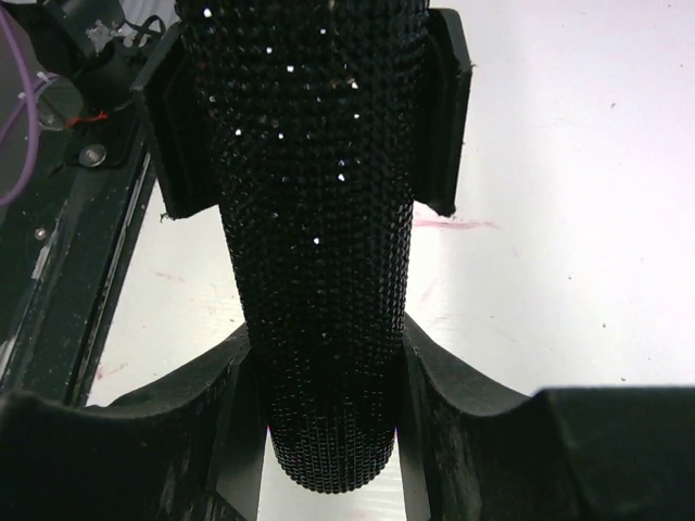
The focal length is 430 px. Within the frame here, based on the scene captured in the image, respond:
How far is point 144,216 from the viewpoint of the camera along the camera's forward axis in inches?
17.48

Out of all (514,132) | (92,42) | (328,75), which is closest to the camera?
(328,75)

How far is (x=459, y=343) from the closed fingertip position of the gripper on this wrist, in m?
0.258

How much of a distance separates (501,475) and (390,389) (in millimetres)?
59

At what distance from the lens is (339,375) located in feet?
0.321

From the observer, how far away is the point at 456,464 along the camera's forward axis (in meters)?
0.060

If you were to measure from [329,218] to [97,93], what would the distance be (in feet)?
1.670

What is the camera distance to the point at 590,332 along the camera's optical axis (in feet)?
1.243

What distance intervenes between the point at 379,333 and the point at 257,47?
0.062 m

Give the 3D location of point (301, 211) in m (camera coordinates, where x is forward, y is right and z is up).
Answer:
(0.076, -0.009, 0.009)

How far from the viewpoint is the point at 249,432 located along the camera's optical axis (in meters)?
0.107

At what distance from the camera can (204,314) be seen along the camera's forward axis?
0.398 metres

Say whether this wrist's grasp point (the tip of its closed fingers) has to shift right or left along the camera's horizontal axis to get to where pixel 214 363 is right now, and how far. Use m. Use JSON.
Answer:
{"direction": "left", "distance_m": 0.025}

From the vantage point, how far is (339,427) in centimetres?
10.7

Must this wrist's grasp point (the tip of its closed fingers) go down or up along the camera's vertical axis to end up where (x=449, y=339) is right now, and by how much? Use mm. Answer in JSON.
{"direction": "down", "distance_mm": 49}

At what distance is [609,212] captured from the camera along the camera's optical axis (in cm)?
42.6

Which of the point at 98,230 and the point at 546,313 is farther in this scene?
the point at 98,230

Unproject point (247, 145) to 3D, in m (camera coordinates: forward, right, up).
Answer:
(0.070, -0.017, 0.019)

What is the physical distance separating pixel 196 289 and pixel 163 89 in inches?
14.29

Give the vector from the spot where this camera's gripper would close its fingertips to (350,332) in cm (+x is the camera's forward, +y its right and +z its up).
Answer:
(-5.7, 0.6, 0.5)

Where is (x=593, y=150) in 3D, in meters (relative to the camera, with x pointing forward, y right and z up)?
(0.456, 0.263, 0.122)

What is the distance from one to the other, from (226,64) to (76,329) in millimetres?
420

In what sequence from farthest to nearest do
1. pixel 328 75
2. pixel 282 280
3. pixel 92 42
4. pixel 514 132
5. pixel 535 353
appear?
pixel 514 132 → pixel 92 42 → pixel 535 353 → pixel 282 280 → pixel 328 75

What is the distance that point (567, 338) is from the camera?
0.378 m

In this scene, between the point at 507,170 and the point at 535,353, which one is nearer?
the point at 535,353

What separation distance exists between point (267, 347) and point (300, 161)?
4.7cm

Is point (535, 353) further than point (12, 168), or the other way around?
point (12, 168)
